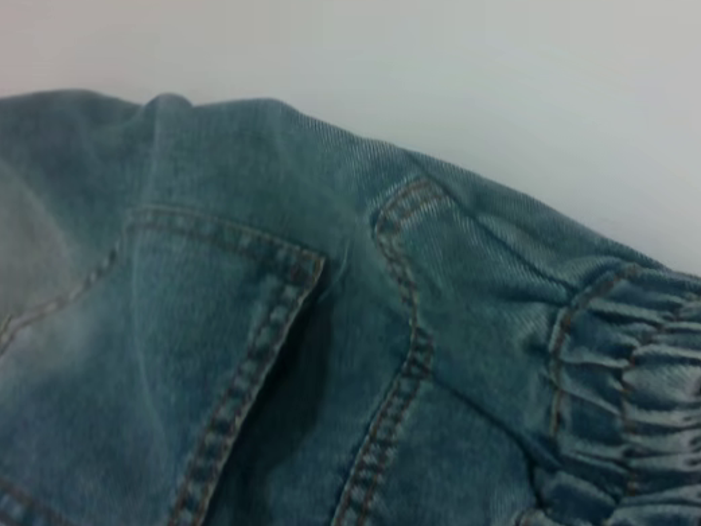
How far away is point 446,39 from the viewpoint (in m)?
0.329

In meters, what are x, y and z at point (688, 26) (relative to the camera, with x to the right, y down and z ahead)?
(0.121, -0.085, 0.291)

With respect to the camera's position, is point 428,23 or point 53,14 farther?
point 53,14

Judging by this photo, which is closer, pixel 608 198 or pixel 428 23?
pixel 608 198

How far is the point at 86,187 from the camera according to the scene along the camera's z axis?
31.2 centimetres

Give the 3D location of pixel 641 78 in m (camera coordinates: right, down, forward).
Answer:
(0.102, -0.065, 0.287)

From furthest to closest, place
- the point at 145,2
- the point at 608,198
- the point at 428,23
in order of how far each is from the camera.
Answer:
1. the point at 145,2
2. the point at 428,23
3. the point at 608,198

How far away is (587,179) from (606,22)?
70 mm

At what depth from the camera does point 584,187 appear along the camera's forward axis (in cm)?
27.3

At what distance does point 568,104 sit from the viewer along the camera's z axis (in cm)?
29.3

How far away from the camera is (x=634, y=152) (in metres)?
0.273

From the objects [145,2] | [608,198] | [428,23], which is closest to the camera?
[608,198]

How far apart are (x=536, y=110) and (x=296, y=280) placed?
114 millimetres

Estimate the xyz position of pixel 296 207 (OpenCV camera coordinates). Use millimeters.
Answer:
(-17, -17, 259)

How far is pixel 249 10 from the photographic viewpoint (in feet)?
1.250

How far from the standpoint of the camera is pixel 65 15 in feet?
1.417

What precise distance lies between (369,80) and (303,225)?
10.1 cm

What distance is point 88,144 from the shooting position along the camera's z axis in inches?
12.56

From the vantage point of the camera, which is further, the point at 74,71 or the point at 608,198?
the point at 74,71

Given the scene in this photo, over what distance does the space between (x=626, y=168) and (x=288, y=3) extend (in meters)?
0.179

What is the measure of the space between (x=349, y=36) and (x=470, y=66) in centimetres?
6.0

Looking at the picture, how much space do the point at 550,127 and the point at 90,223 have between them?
17.1cm

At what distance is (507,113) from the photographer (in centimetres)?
30.0
